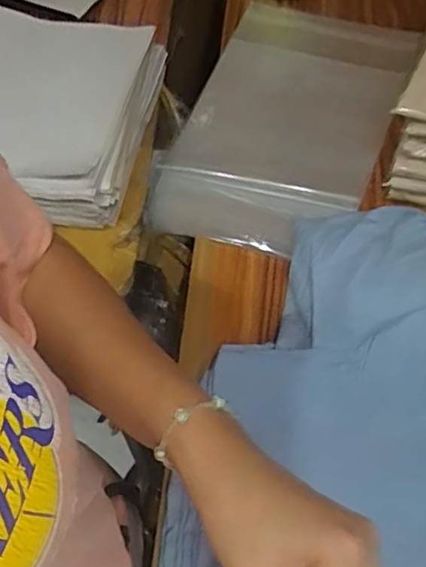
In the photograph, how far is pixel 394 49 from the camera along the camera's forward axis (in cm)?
85.0

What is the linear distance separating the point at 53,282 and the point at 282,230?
0.388 metres

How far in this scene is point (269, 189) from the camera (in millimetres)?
689

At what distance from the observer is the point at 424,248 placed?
0.558m

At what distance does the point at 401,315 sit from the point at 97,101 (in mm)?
468

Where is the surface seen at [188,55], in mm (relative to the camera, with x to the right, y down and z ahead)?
(-54, -435, 1285)

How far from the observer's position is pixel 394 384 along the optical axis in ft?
1.593

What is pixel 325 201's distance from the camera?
0.672m

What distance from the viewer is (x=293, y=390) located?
0.514 metres

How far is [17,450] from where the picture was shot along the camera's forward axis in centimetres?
20.4

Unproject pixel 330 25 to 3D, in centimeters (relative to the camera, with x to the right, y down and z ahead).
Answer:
(15.0, -32.6, 87.2)

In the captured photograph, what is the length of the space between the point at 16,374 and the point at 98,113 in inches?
23.66

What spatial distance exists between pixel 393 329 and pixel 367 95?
399mm

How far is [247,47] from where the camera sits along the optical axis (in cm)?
86.7

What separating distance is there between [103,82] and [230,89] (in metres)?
0.161

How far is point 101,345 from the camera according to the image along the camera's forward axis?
0.331m

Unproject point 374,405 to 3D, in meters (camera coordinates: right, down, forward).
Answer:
(0.133, 0.105, 0.488)
